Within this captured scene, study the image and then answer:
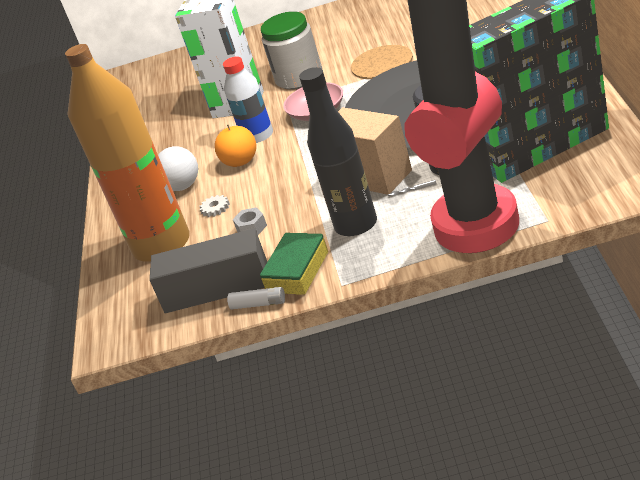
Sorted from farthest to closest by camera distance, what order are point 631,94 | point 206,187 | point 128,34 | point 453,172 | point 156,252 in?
point 128,34 → point 631,94 → point 206,187 → point 156,252 → point 453,172

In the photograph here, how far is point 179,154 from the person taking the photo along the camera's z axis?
1596mm

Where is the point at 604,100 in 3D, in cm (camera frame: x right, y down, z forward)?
(38.0, -18.6, 144.4)

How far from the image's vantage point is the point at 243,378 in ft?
7.967

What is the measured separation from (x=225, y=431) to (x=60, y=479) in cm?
37.2

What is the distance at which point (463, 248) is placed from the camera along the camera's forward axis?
1331 millimetres

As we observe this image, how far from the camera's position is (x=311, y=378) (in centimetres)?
237.1

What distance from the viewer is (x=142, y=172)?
1.428 meters

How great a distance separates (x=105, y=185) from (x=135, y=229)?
0.076 metres

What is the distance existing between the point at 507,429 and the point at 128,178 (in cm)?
103.2

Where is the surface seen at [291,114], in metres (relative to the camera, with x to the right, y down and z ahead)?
(-0.044, -0.195, 1.679)

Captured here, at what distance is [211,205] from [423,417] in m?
0.831

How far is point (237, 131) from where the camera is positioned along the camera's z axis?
1615 mm

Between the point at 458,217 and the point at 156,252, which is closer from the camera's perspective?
the point at 458,217

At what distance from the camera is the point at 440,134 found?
4.076ft

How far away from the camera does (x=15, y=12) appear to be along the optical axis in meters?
4.652

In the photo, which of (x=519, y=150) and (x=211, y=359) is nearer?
(x=519, y=150)
